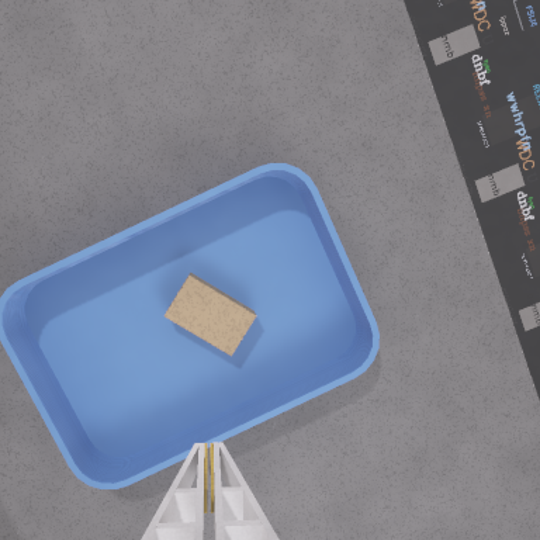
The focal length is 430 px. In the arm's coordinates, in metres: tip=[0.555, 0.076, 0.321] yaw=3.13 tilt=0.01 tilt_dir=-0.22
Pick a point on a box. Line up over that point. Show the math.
Box: pixel (210, 314)
Going straight down, the gripper lands at: (210, 314)
Gap right in the image ≈ 0.001 m
Gap up in the image ≈ 0.001 m
Image right, in the arm's axes = (cos(yaw), sin(yaw)) = (cos(3.13), sin(3.13)) = (-1.000, 0.012)
Image up, in the arm's axes = (-sin(yaw), cos(yaw)) = (-0.012, -1.000)
Move = gap right × image right + gap up × image up = 0.001 × (-1.000, 0.012) + 0.001 × (-0.012, -1.000) = (-0.001, -0.001) m
Goal = tip + move = (0.555, 0.076) + (-0.001, -0.001) = (0.554, 0.075) m
Distance to move = √((-0.001)² + (-0.001)²) = 0.001 m
Already lined up (within 0.02 m)? 0.001 < 0.02, so yes
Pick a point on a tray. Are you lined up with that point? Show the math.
Tray: pixel (162, 376)
Going straight down, the gripper lands at: (210, 314)
Gap right in the image ≈ -0.048 m
Gap up in the image ≈ -0.068 m
Image right, in the arm's axes = (cos(yaw), sin(yaw)) = (cos(3.13), sin(3.13)) = (-1.000, 0.012)
Image up, in the arm's axes = (-sin(yaw), cos(yaw)) = (-0.012, -1.000)
Move = gap right × image right + gap up × image up = -0.048 × (-1.000, 0.012) + (-0.068) × (-0.012, -1.000) = (0.049, 0.067) m
Goal = tip + move = (0.555, 0.076) + (0.049, 0.067) = (0.604, 0.143) m
Distance to move = √(0.049² + 0.067²) = 0.083 m
Lined up (within 0.02 m)? 0.083 ≥ 0.02, so no
